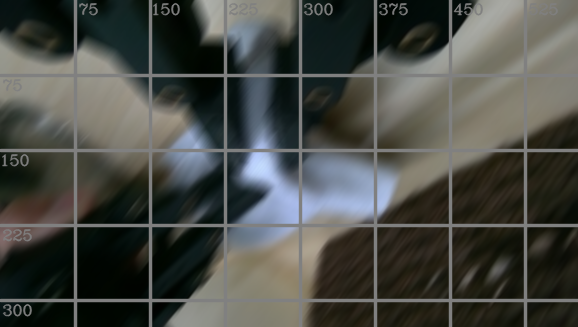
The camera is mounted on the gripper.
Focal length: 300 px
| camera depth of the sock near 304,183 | 0.106 m |
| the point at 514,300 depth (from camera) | 0.101 m |
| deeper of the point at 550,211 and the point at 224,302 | the point at 224,302 |
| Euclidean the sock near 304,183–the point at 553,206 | 0.097 m |
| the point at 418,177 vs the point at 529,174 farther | the point at 418,177 |
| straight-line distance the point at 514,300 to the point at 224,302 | 0.193 m |
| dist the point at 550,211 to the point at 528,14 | 0.076 m |
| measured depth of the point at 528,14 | 0.111 m |
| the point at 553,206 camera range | 0.113 m |
